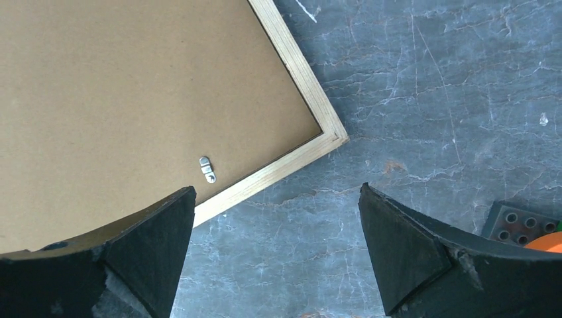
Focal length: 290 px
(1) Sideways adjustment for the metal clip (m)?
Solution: Left 0.06 metres
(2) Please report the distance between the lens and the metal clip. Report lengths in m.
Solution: 0.25 metres
